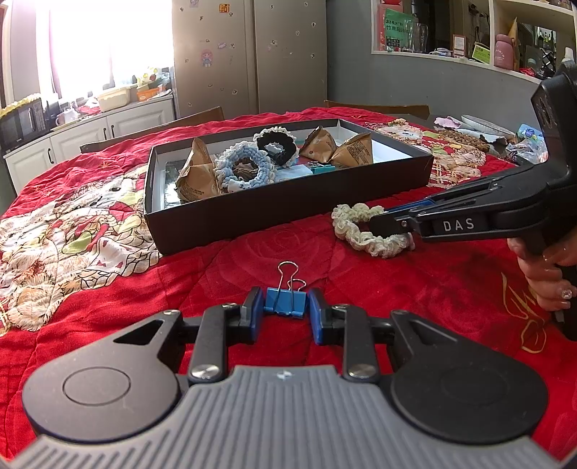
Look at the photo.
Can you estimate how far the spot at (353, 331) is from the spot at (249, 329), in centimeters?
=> Approx. 4.1 centimeters
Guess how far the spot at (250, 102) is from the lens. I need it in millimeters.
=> Approx. 1364 millimeters
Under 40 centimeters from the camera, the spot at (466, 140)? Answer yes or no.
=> No
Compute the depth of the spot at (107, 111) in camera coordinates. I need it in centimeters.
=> Approx. 137.6 centimeters
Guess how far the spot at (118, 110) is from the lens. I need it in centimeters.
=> Approx. 134.1 centimeters
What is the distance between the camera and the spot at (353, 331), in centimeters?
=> Approx. 8.3 centimeters
